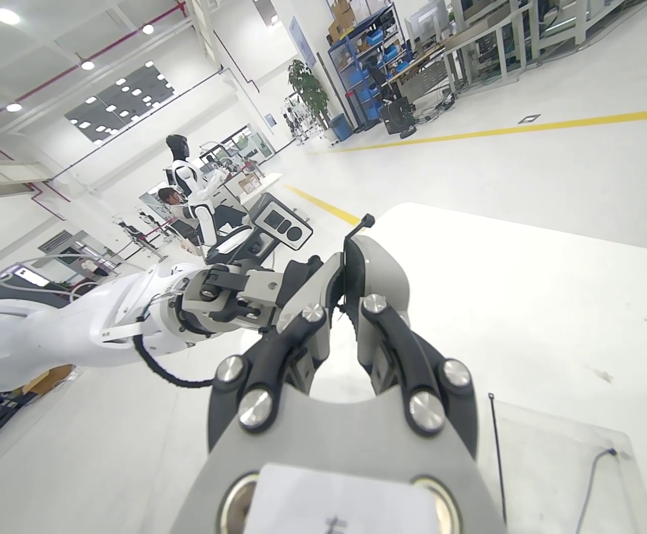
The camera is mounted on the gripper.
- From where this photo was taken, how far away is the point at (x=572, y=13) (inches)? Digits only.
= 92
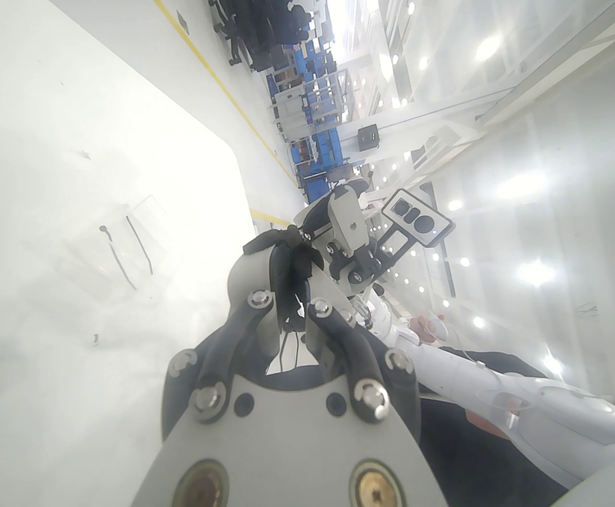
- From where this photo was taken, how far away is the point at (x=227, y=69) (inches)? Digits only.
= 108
